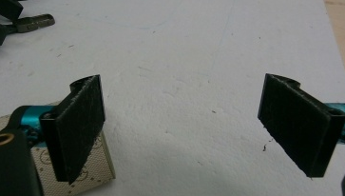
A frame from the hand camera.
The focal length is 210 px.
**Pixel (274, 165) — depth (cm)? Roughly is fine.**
13 cm

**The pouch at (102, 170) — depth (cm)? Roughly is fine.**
11 cm

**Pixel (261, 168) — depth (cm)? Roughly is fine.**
13 cm

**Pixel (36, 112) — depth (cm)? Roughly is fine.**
8 cm

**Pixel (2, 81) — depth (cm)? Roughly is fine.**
17 cm

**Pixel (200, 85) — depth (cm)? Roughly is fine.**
18 cm

